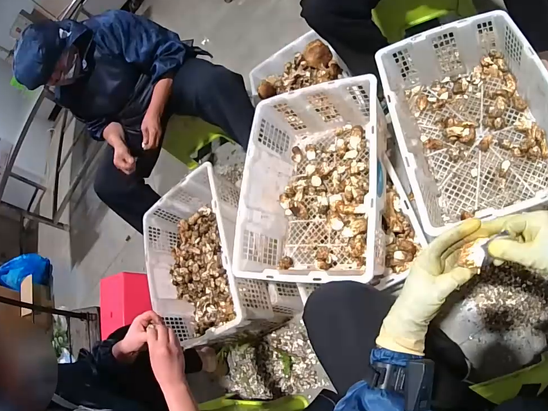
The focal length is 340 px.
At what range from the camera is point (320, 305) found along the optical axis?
53.9 centimetres

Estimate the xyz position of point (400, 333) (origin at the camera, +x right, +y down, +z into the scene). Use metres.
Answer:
(0.154, 0.166, 0.395)

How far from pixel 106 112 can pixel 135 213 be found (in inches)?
15.69

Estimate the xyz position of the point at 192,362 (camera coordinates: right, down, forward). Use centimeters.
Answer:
(-30.8, 53.5, 109.0)

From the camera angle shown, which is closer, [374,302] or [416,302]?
[416,302]

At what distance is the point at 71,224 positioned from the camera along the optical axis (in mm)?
2911

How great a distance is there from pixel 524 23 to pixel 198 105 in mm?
940

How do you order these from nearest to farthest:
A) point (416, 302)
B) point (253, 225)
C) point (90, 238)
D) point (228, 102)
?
1. point (416, 302)
2. point (253, 225)
3. point (228, 102)
4. point (90, 238)

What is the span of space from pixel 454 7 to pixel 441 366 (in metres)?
1.17

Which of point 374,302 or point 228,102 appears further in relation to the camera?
point 228,102

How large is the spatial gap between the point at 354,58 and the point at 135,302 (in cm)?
109.7

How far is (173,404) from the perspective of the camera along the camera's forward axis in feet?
1.85

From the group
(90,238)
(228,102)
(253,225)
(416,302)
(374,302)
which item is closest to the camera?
(416,302)

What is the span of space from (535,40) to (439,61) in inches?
11.16

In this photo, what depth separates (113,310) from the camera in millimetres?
1284

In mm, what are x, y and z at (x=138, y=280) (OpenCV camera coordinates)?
(-514, 271, 1189)

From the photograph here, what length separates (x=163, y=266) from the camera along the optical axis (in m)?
1.12

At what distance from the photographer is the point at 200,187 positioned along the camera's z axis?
1.09 meters

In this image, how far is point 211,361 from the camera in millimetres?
1139

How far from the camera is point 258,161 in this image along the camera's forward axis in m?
0.92

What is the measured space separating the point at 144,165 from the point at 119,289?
0.51 m

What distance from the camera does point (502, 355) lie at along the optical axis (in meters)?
0.67
